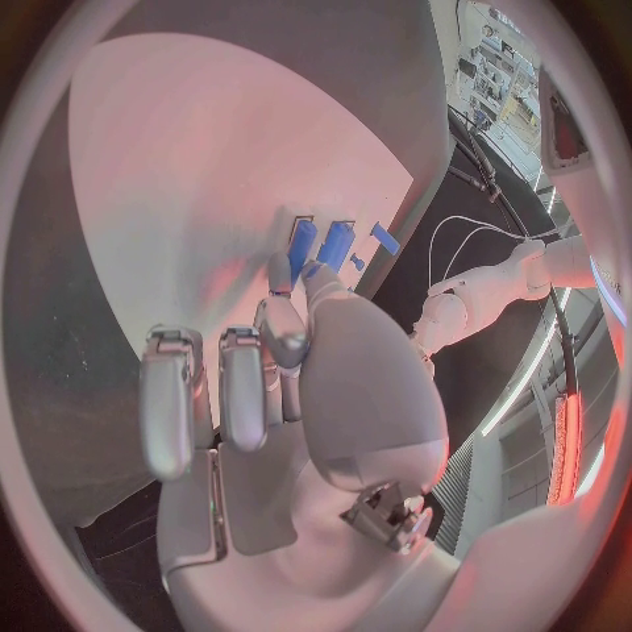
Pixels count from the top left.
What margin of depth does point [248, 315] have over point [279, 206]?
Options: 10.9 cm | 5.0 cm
5.0 cm
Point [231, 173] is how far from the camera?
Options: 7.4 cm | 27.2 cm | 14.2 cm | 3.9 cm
7.4 cm
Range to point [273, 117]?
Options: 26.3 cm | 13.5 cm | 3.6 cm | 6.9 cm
6.9 cm
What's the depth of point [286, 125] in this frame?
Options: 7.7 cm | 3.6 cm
7.7 cm
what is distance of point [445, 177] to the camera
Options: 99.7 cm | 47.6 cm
47.6 cm
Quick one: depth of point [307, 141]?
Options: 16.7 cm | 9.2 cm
9.2 cm
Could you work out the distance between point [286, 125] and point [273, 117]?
1.0 cm
